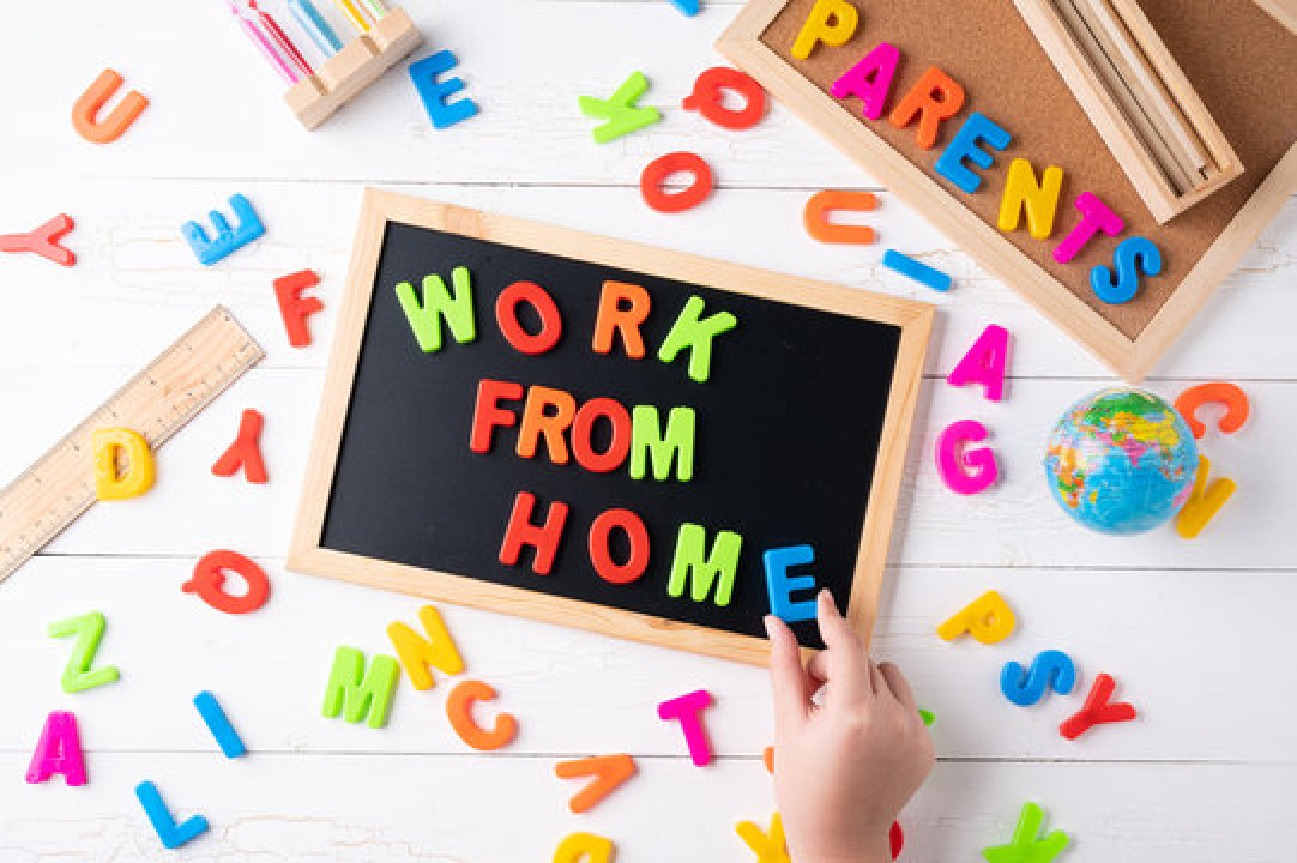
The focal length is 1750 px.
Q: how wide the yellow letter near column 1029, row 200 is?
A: Around 1.1 in, I'd say.
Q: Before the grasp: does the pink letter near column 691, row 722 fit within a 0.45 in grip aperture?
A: no
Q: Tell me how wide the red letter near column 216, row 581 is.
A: I'd say 1.2 in.
